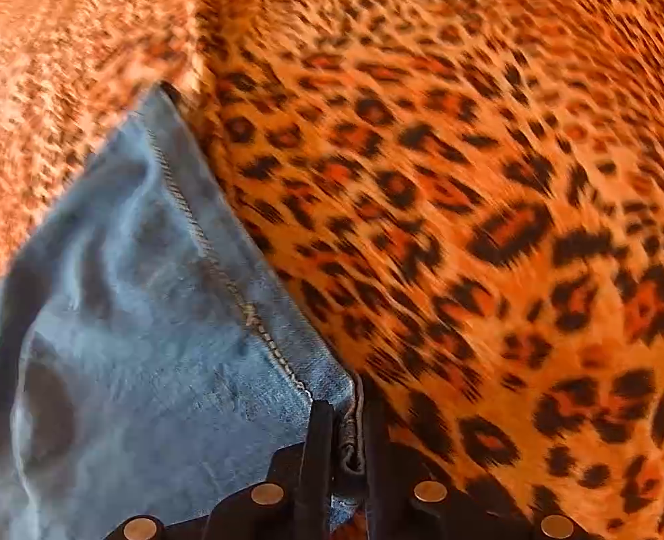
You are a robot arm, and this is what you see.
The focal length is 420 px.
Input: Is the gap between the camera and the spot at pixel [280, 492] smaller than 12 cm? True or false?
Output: true
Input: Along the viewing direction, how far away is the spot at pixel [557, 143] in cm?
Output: approximately 13.4 cm
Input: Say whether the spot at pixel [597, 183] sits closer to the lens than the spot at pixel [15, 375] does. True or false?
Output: true
